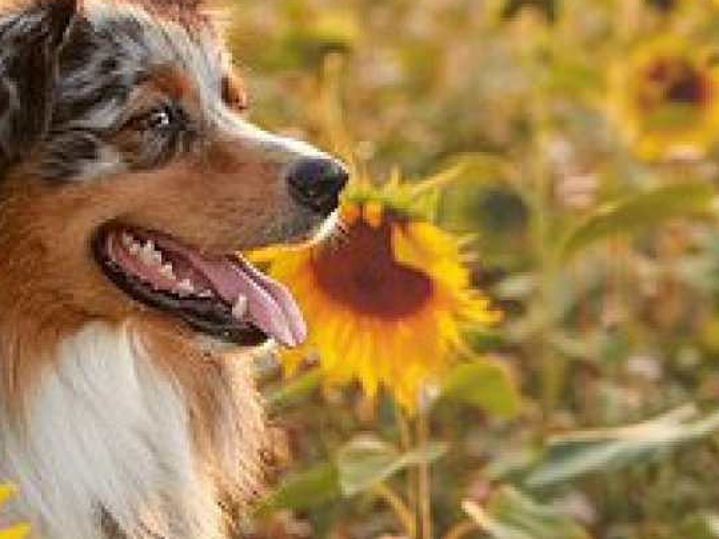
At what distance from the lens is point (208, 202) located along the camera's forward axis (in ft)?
11.7

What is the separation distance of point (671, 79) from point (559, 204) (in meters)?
1.05

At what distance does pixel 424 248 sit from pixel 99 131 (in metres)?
0.57

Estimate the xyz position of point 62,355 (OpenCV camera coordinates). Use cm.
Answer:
(-45, 13, 365)

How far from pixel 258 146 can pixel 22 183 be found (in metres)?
0.37

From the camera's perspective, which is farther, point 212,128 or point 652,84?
point 652,84

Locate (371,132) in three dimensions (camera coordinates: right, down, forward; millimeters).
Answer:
(32, -362, 6455)

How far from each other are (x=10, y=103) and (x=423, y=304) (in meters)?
0.80

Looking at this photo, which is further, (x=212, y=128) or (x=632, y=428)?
(x=632, y=428)

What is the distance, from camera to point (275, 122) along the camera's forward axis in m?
6.48

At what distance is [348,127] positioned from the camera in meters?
6.54

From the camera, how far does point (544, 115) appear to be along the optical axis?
225 inches

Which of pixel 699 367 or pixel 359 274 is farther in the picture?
pixel 699 367

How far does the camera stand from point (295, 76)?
598 centimetres

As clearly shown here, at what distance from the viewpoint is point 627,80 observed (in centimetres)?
558

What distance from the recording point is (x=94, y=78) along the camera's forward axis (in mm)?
3615

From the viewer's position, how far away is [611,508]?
17.6 feet

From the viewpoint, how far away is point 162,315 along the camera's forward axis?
11.6 feet

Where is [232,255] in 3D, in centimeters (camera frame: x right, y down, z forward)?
(-19, -2, 370)

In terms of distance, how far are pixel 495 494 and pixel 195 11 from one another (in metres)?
1.08

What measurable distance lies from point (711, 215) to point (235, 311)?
1.20 m

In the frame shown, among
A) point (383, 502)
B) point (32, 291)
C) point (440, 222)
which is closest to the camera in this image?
point (32, 291)

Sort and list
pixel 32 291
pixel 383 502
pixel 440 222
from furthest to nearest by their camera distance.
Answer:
pixel 383 502
pixel 440 222
pixel 32 291
